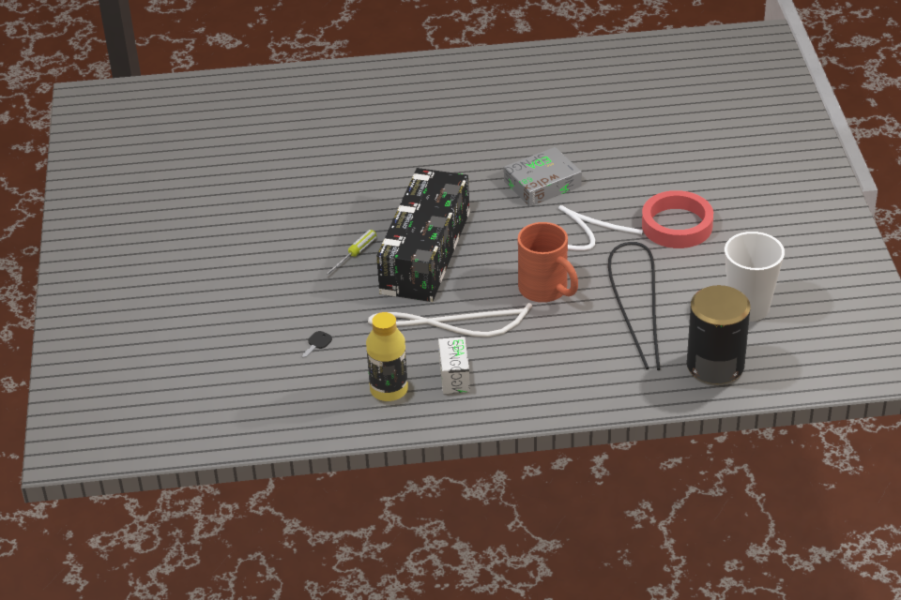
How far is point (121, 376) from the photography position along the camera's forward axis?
2.48 metres

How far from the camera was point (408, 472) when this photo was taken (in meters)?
3.47

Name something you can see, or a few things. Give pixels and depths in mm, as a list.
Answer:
- screwdriver [358,246]: 2635 mm

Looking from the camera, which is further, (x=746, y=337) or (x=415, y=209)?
(x=415, y=209)

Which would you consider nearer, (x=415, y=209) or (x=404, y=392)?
(x=404, y=392)

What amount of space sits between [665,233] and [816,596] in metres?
0.91

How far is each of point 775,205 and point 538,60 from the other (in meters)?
0.49

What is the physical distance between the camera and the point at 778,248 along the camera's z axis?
8.145 ft

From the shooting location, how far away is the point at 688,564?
3.29m

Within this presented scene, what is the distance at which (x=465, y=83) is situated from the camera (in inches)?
115.89

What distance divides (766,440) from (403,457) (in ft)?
4.27

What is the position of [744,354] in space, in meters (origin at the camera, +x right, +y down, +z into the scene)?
(0.373, 0.070, 2.420)

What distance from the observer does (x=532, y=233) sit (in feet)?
8.39

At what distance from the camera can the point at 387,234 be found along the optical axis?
256.6 cm

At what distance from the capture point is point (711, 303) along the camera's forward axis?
7.814ft

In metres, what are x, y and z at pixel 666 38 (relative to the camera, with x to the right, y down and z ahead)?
(0.342, -0.413, 3.019)

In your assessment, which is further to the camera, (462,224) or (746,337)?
(462,224)

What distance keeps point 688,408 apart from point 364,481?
1170 mm
